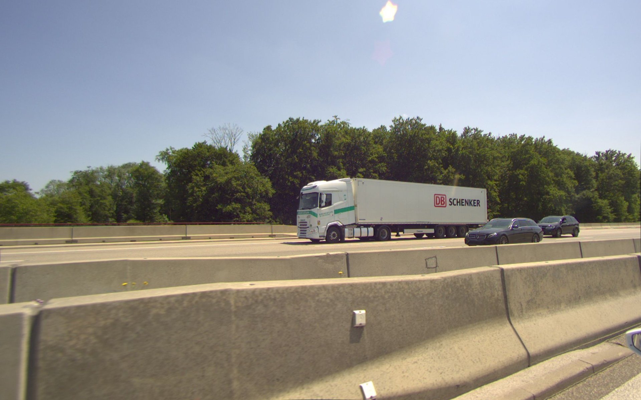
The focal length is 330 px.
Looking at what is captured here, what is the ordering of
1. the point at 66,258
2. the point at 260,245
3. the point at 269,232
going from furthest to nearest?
1. the point at 269,232
2. the point at 260,245
3. the point at 66,258

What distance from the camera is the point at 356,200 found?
831 inches

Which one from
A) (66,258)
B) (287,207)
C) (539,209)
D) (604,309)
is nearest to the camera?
(604,309)

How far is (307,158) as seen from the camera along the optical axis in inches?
2370

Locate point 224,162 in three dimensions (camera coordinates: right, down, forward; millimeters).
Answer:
(-16778, -6553, 55855)

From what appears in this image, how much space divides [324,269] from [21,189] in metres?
56.3

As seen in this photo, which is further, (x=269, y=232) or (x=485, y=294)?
(x=269, y=232)

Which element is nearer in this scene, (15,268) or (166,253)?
(15,268)

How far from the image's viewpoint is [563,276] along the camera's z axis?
153 inches

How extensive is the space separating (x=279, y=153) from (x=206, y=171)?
1534 centimetres

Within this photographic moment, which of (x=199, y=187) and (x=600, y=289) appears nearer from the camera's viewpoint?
(x=600, y=289)

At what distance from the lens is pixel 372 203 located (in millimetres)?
21779

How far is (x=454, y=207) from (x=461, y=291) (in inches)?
979

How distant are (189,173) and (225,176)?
11306mm

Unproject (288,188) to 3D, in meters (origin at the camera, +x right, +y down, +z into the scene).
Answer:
(-6.16, -2.39, 58.23)

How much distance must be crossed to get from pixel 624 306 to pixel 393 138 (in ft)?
233

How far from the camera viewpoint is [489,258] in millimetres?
6299

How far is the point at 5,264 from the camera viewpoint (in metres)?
10.7

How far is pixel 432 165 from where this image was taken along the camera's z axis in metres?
67.0

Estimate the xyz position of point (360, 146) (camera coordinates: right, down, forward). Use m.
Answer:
(7.44, -10.64, 64.84)

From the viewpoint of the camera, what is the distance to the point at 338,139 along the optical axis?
6232 cm

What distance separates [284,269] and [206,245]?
52.8 ft

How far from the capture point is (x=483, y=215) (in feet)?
91.4
